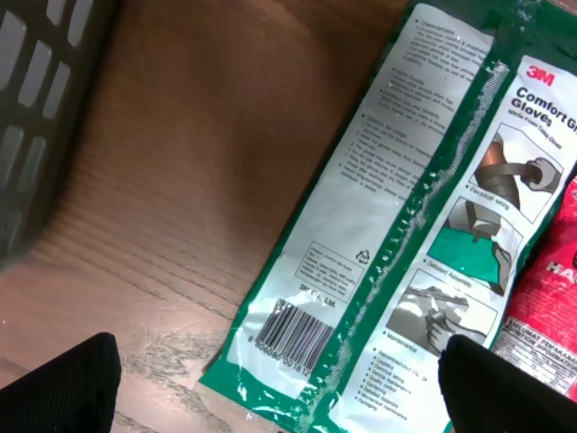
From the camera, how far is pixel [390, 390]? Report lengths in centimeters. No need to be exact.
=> 22cm
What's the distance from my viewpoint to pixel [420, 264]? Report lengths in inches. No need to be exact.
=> 9in
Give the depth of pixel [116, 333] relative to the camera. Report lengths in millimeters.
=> 230mm
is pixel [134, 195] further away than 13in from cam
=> nope
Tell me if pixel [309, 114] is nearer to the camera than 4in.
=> nope
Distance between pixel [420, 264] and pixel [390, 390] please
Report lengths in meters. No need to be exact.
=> 0.07m
